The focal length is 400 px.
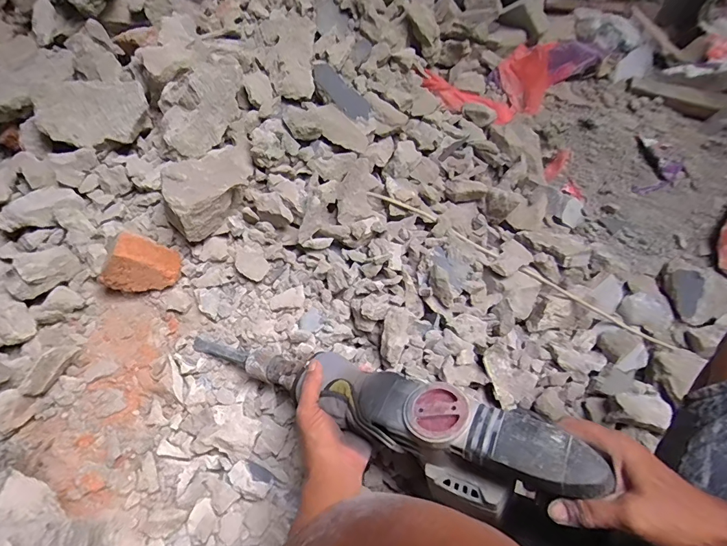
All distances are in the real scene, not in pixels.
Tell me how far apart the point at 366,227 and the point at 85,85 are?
55.5 centimetres

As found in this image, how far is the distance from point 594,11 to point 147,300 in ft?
5.27

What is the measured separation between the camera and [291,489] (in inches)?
22.22

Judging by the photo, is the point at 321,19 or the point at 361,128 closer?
the point at 361,128

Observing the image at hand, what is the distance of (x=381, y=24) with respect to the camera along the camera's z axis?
1.01 metres

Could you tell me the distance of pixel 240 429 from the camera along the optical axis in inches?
21.87

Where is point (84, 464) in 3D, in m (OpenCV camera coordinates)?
(-0.380, 0.261, 0.545)

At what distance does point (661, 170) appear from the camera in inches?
39.52

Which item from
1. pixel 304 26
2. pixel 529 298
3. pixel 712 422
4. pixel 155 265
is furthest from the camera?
pixel 304 26

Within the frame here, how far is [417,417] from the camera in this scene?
1.402ft

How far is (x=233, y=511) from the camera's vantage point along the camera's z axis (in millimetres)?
542

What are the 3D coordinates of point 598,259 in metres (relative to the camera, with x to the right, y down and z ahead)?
(0.523, -0.031, 0.890)

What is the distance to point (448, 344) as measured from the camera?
0.64 m

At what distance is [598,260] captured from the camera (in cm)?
89.1

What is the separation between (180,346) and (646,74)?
1442 mm

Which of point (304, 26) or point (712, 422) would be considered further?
point (304, 26)

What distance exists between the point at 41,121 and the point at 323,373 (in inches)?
27.38

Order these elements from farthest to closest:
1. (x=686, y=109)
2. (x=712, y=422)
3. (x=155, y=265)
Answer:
(x=686, y=109), (x=155, y=265), (x=712, y=422)

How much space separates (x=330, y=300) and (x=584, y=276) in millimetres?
581

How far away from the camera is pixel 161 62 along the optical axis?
720 millimetres

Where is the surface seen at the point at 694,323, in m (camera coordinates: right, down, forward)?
(0.711, 0.108, 0.859)

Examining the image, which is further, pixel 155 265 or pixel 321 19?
pixel 321 19

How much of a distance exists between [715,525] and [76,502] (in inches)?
27.79
